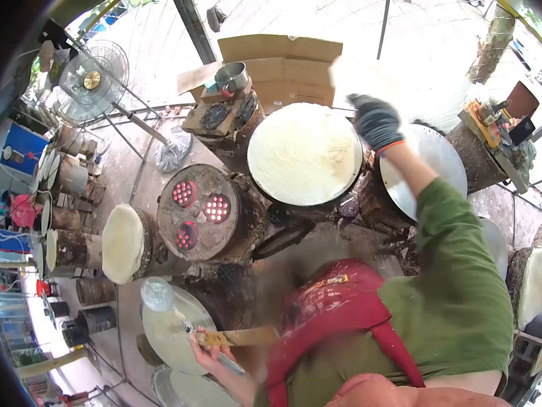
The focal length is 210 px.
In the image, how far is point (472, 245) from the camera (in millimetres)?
196

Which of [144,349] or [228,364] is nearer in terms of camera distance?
[228,364]

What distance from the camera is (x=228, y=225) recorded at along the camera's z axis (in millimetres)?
696

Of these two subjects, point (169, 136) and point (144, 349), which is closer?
point (144, 349)

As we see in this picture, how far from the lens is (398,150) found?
1.010 feet

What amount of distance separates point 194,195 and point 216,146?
0.276m

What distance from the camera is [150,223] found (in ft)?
2.816

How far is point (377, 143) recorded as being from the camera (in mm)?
319

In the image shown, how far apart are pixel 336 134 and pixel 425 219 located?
44.8 cm

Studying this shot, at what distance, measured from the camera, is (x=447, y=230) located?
265 millimetres

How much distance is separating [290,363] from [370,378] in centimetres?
20.0

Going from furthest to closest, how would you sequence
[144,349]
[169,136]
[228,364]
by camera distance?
[169,136]
[144,349]
[228,364]

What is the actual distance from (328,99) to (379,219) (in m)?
1.092

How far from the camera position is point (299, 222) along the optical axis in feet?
3.742

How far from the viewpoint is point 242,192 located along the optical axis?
0.795 meters

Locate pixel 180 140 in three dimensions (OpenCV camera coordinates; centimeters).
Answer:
(-80.4, -56.0, 167.0)

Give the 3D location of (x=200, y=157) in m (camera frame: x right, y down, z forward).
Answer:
(-0.597, -0.390, 1.672)

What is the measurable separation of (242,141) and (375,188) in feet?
1.987

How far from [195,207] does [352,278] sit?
1.927ft

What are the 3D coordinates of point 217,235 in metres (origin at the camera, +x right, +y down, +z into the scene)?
(-0.186, 0.108, 0.695)

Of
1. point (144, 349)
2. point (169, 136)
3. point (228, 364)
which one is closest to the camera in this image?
point (228, 364)

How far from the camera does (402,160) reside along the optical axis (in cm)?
30.8
